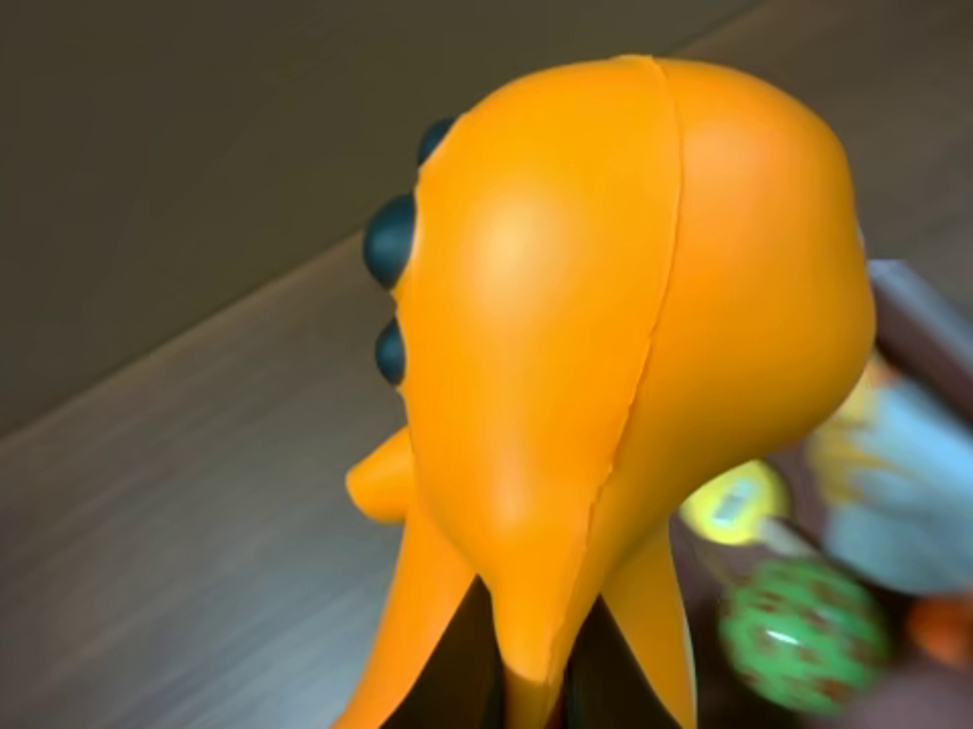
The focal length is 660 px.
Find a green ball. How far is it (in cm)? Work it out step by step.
Location: (803, 630)
Edges: (745, 679), (865, 589)
Span in pixels = √((865 − 745)² + (679 − 589)²) = 150 px
True span ≈ 6.6 cm
Distance = focal length × true span / span in pixels = 660 × 6.6 / 150 = 29.0 cm
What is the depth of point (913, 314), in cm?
29.3
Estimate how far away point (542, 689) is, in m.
0.07
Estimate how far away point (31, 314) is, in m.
0.44
